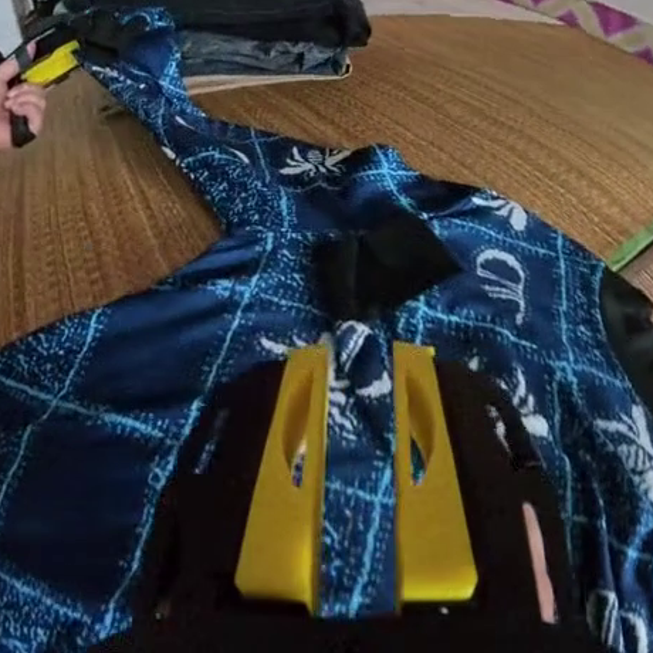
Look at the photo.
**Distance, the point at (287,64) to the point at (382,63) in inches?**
Roughly 8.8 in.

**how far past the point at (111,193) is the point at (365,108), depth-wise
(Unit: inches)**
Roughly 5.2 in.

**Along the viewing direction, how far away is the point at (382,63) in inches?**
Its depth is about 27.4 in.

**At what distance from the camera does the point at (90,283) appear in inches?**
About 12.9 in from the camera.

